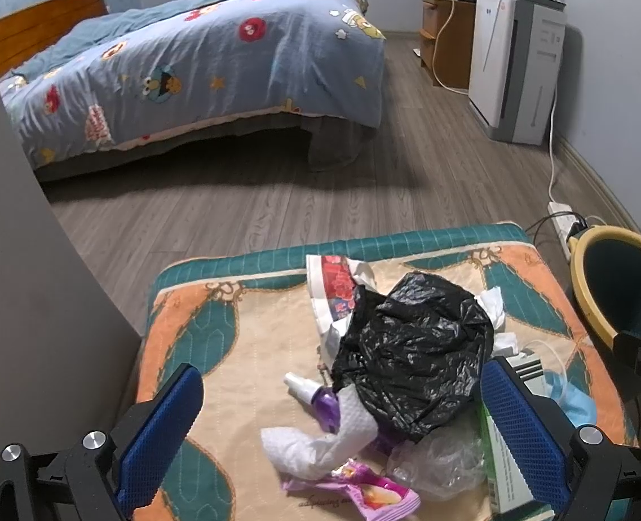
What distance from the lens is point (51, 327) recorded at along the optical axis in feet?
1.103

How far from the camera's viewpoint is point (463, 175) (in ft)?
3.217

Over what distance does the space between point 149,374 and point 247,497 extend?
0.173 metres

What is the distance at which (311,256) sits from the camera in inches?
16.18

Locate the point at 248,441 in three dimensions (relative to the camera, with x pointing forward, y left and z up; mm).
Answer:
(288, 70, -168)

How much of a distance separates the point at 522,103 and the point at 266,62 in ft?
2.954

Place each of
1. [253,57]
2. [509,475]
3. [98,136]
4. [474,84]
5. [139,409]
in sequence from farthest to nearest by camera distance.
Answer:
[474,84] → [98,136] → [253,57] → [509,475] → [139,409]

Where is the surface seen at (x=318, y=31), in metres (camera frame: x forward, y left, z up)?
(0.755, 0.014, 0.589)

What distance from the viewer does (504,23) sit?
2.777ft

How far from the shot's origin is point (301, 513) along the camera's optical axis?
0.237 metres

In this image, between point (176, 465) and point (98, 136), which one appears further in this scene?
point (98, 136)

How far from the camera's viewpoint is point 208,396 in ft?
1.063

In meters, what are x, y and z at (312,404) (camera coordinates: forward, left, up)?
(0.298, 0.009, -0.131)

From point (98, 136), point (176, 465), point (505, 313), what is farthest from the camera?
point (98, 136)

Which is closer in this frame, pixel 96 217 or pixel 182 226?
pixel 182 226

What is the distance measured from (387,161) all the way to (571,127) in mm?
730

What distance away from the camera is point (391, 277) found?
40.7cm

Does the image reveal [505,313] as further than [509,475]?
Yes

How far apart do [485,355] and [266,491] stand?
0.221m

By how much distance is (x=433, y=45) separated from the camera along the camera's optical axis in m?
1.497

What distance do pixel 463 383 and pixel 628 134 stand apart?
38.93 inches

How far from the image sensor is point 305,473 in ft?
0.759

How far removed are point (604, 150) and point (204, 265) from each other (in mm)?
1156
